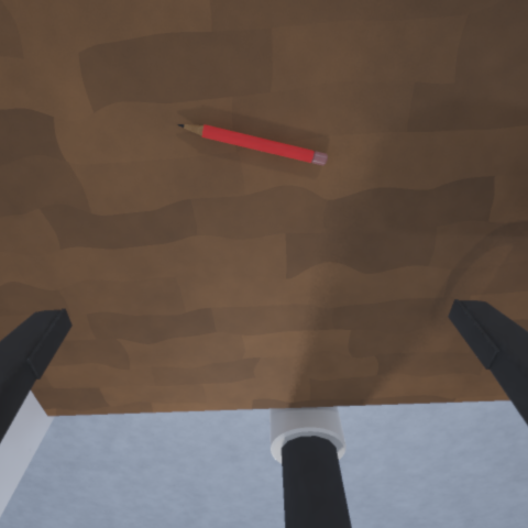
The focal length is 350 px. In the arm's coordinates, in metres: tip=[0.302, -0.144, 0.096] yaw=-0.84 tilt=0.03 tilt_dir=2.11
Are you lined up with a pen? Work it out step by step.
Pen: pixel (257, 143)
Going straight down, the gripper lands at: (259, 147)
Error right in the image ≈ -0.001 m
Error up in the image ≈ 0.002 m
Image right, in the arm's axes = (cos(yaw), sin(yaw)) = (cos(-0.84), sin(-0.84)) = (0.667, -0.745)
Image up, in the arm's axes = (-sin(yaw), cos(yaw)) = (0.745, 0.667)
Move = error right · image right + error up · image up = -0.001 · (0.667, -0.745) + 0.002 · (0.745, 0.667) = (0.001, 0.002) m
Goal = tip + move = (0.302, -0.144) + (0.001, 0.002) = (0.303, -0.142) m
Distance to move = √(0.001² + 0.002²) = 0.002 m
Lined up (within 0.02 m)? 0.002 < 0.02, so yes
